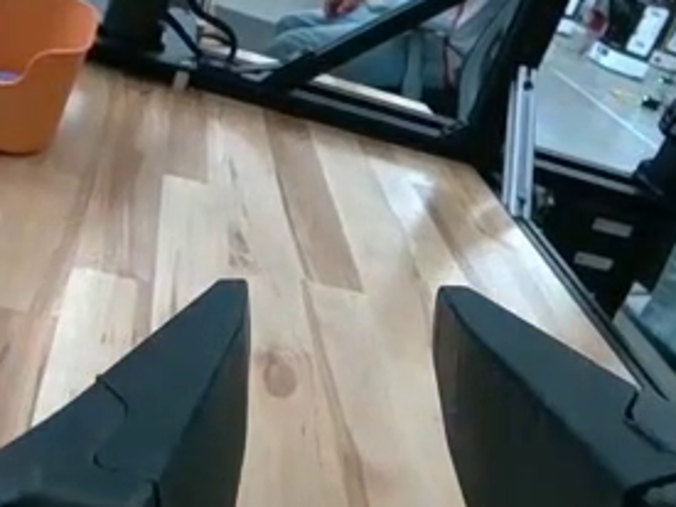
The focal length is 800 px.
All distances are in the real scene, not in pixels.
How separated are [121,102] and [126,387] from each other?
61.3 centimetres

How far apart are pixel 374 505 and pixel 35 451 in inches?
11.99

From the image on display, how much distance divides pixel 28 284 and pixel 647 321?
3018 mm

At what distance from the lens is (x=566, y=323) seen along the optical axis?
0.579 metres

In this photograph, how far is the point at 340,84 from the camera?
83.1cm

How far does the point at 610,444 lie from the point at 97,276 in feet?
1.247

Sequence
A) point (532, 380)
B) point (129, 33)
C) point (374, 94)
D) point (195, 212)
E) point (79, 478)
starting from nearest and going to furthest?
point (79, 478) → point (532, 380) → point (195, 212) → point (129, 33) → point (374, 94)

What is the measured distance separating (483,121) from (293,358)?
45.9cm

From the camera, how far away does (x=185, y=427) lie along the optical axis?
0.066m

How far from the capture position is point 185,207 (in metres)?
0.523

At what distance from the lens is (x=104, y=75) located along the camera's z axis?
2.277ft

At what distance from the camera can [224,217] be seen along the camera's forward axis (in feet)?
1.748

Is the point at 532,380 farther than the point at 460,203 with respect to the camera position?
No

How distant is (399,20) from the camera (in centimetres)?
73.3

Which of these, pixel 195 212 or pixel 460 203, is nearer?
pixel 195 212

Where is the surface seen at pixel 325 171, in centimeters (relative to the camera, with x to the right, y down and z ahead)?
(-1.2, -7.1, 67.5)

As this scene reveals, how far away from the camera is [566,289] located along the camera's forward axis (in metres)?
0.636

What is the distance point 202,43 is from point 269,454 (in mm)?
538

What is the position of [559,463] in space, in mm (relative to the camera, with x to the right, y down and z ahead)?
(20, 19, 75)

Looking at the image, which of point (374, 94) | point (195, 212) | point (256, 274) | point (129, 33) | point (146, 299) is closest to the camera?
point (146, 299)

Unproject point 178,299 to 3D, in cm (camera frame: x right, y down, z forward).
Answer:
(-8.7, 2.4, 42.9)

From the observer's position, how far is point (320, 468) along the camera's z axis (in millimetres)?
357

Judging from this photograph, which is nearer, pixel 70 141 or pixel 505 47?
pixel 70 141
